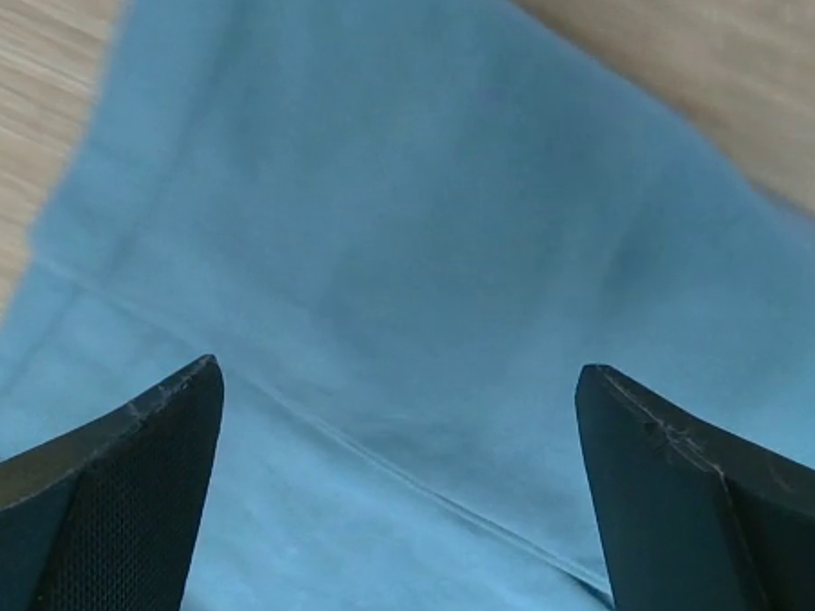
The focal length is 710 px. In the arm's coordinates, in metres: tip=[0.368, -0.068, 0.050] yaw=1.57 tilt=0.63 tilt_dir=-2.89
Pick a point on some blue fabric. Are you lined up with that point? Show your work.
Blue fabric: pixel (349, 181)
Going straight down, the gripper lands at: (432, 323)
Gap right in the image ≈ -0.021 m
Gap up in the image ≈ 0.036 m
Image right, in the arm's axes = (cos(yaw), sin(yaw)) = (cos(1.57), sin(1.57)) = (0.001, 1.000)
Image up, in the arm's axes = (-sin(yaw), cos(yaw)) = (-1.000, 0.001)
Move = gap right × image right + gap up × image up = -0.021 × (0.001, 1.000) + 0.036 × (-1.000, 0.001) = (-0.036, -0.021) m
New position = tip + move = (0.368, -0.068) + (-0.036, -0.021) = (0.332, -0.089) m
Distance to move = √((-0.036)² + (-0.021)²) = 0.042 m
Lined up (within 0.02 m)? 0.042 ≥ 0.02, so no
